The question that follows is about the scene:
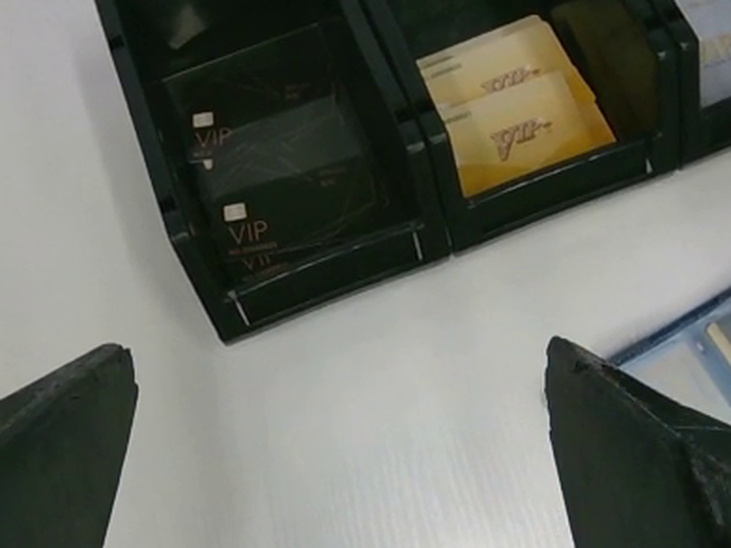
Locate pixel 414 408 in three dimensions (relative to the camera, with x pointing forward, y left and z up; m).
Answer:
(0.368, -0.024, -0.067)

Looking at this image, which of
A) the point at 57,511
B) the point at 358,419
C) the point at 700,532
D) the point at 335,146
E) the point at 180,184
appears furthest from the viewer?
the point at 335,146

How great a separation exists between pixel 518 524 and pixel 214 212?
0.718 ft

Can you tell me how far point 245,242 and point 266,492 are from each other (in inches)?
5.01

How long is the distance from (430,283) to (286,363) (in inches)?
3.38

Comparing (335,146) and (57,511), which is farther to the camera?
(335,146)

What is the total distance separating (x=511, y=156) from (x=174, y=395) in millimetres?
216

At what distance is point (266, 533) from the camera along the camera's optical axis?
355mm

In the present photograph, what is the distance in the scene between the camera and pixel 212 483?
1.189ft

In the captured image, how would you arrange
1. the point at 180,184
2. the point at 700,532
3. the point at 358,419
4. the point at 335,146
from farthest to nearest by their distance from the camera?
1. the point at 335,146
2. the point at 358,419
3. the point at 180,184
4. the point at 700,532

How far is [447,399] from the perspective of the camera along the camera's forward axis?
369mm

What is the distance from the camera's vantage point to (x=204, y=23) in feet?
1.277

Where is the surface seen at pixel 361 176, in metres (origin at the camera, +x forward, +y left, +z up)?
(0.393, 0.002, 0.052)

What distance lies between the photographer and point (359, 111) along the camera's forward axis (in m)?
0.395

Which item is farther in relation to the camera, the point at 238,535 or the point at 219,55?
the point at 219,55

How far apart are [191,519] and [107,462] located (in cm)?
24.7

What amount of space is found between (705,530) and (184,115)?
1.221 feet

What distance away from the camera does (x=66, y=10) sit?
17.44 inches

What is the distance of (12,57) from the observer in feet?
1.430

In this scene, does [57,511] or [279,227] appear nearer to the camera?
[57,511]

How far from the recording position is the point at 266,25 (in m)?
0.407

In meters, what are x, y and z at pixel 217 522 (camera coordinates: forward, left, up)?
(0.357, 0.073, -0.122)

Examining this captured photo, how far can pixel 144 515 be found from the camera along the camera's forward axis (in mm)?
359
